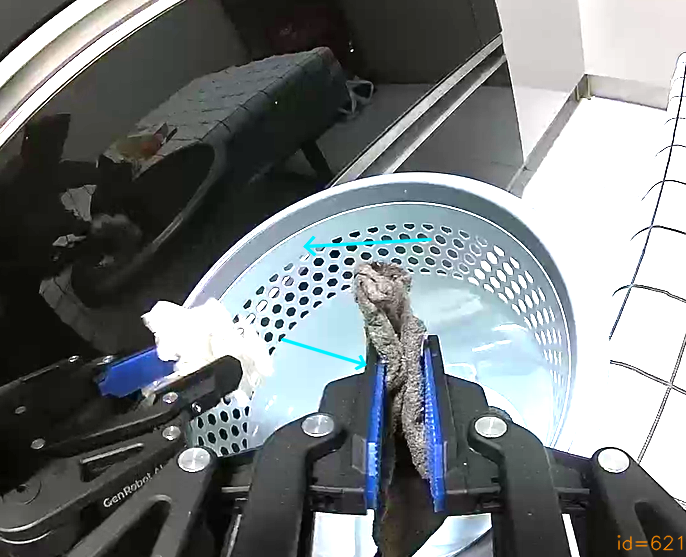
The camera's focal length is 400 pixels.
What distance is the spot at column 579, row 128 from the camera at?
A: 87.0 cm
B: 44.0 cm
A
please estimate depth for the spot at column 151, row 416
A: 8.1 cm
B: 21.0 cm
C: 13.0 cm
C
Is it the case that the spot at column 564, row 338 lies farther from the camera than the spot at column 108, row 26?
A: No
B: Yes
A
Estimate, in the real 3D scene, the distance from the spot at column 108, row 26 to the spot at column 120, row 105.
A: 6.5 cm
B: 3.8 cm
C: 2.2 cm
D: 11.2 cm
A
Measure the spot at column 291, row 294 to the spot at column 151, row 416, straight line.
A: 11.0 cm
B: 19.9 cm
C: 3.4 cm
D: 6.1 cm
B
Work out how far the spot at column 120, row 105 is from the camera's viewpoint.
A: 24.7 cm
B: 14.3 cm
A
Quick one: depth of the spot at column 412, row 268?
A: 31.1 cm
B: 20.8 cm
A
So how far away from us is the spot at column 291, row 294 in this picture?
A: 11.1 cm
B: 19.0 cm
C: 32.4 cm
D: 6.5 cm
C
